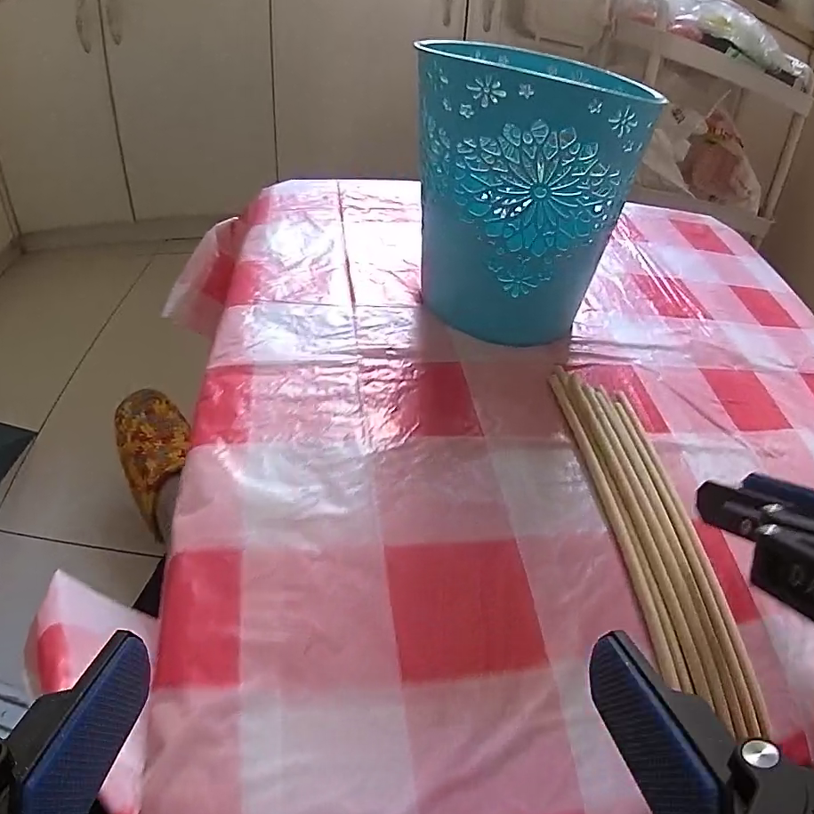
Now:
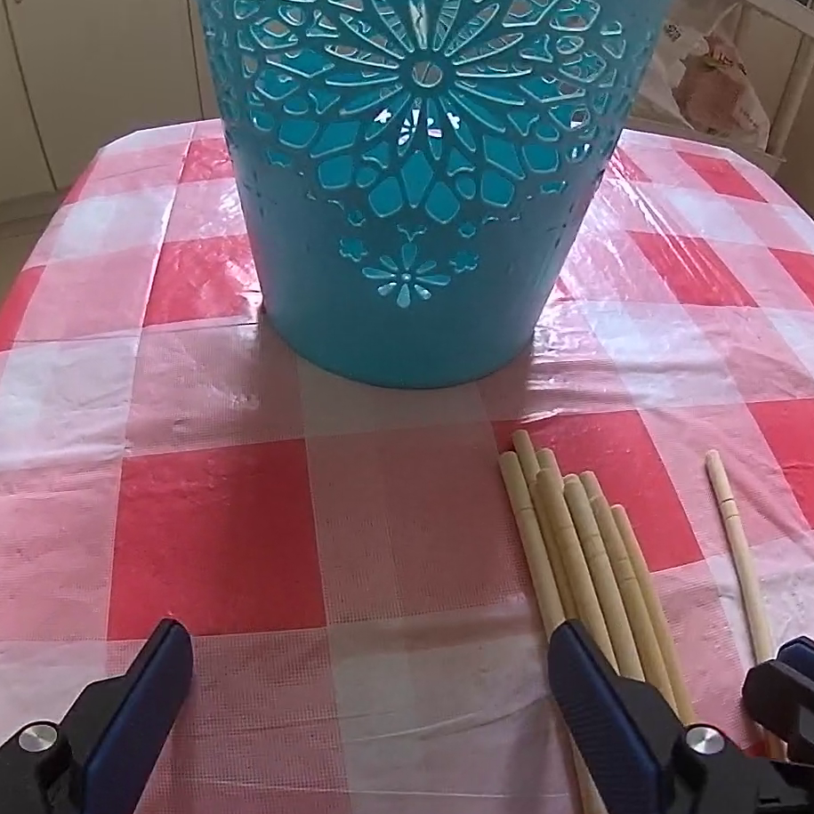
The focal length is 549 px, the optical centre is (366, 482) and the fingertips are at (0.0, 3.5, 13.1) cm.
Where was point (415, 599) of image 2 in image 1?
[525, 431]
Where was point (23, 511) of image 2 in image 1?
[296, 383]
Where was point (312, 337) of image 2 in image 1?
[458, 312]
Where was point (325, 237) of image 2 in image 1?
[481, 258]
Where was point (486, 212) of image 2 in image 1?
[557, 252]
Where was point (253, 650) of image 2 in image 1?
[449, 444]
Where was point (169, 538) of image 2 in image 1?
[394, 398]
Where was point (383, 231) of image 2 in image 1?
[511, 258]
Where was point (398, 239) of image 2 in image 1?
[517, 262]
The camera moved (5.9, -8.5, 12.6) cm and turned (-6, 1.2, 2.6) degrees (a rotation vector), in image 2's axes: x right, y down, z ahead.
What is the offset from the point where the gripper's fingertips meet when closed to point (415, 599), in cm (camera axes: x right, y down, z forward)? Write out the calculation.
Match in image 1: (525, 431)
Lens distortion: small
With the camera's turn undone = (525, 431) rotated by (6, -1.2, -2.6) degrees = (511, 366)
Disparity in y = 366 − 599 = -233 px
Pixels from centre = 366 − 482 = -116 px
Depth = (focal length × move down − pixels from centre × move ahead) / disparity = (549 × (-8.5) − (-116) × 12.6) / (-233) = (-4666.5 − (-1461.6)) / (-233) = -3204.9 / (-233) = 13.8 cm
Right of the camera = (x − centre x) × depth / focal length = (415 − 366) × 13.8 / 549 = 1.2 cm
Down from the camera = (y − centre y) × depth / focal length = (599 − 482) × 13.8 / 549 = 2.9 cm
Offset = (right, down, depth) − fingertips = (1.2, 2.9, 13.8) − (0.0, 3.5, 13.1) = (1.2, -0.6, 0.7) cm
Would closing now pinch that exact spot? maybe
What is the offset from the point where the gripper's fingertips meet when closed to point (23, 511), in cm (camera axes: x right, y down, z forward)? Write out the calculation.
Match in image 1: (296, 383)
Lens distortion: too large to triangulate
Depth by eye ≈ 14.0 cm
Right of the camera ≈ -10.2 cm
Down from the camera ≈ 0.9 cm
Offset = (right, down, depth) − fingertips = (-10.2, 0.9, 14.0) − (0.0, 3.5, 13.1) = (-10.2, -2.6, 0.9) cm
Would closing now pinch that exact spot? no
